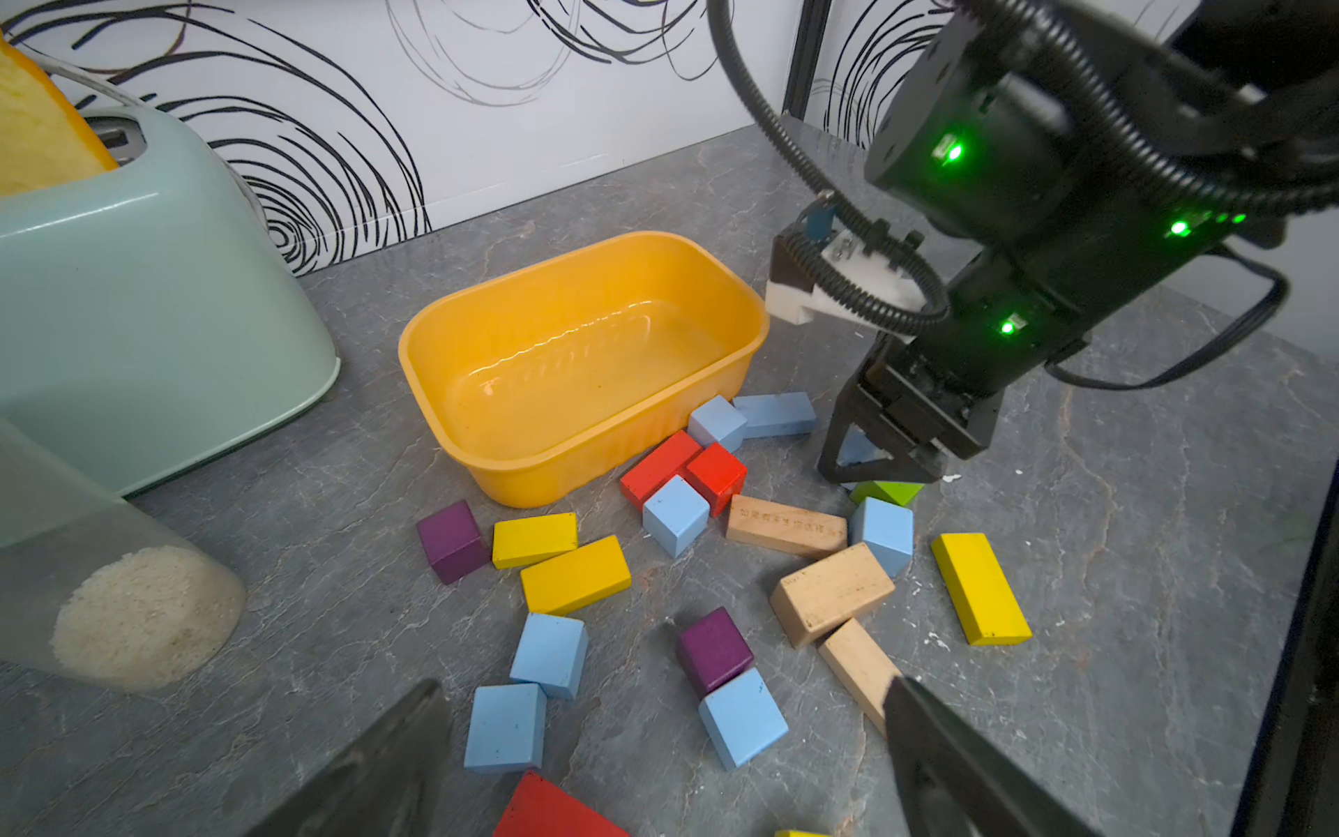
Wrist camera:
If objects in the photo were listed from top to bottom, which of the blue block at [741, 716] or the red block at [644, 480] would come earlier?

the red block

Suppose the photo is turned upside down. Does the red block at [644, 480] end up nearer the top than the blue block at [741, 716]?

no

